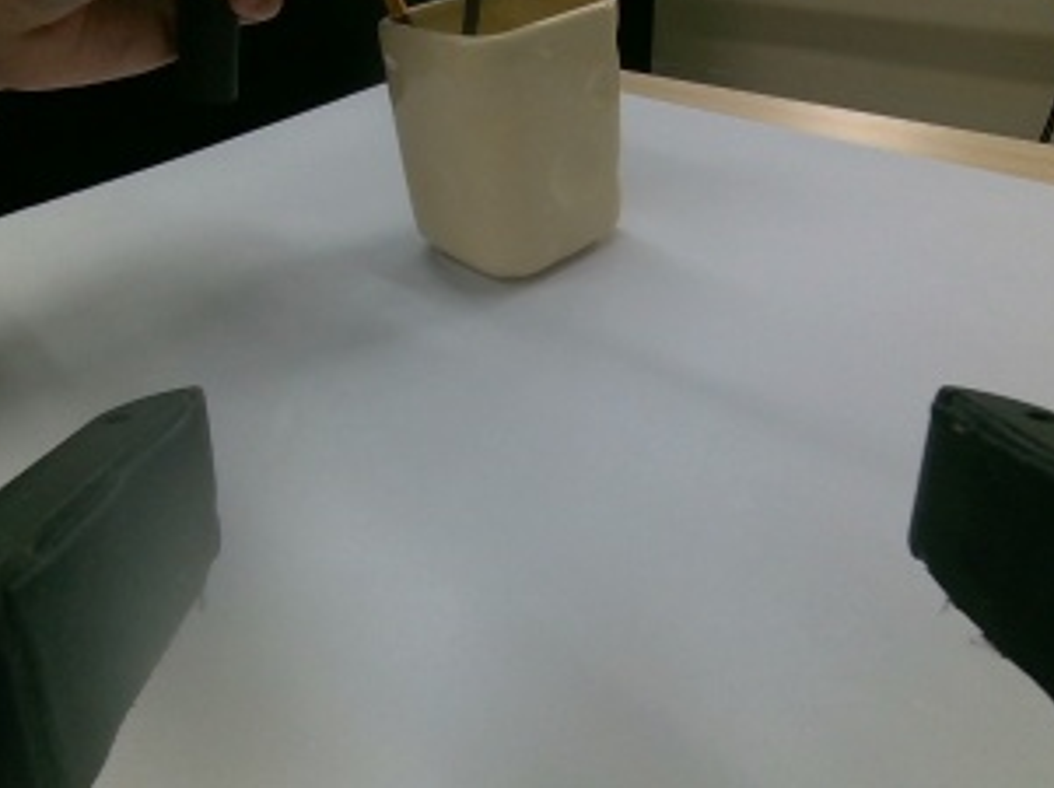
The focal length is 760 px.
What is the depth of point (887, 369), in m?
0.271
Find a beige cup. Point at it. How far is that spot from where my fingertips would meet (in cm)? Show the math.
Where the fingertips would meet: at (556, 410), depth ~ 11.2 cm
Beige cup: at (505, 96), depth ~ 29.4 cm
Forward = object depth - fingertip depth = 29.4 - 11.2 = 18.2 cm
Right of the fingertips ~ -0.5 cm
Down from the fingertips ~ -11.1 cm
Total distance = sqrt(forward**2 + right**2 + down**2) = sqrt(18.2**2 + (-0.5)**2 + (-11.1)**2) = 21.3 cm
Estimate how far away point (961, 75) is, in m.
1.268
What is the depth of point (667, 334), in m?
0.304
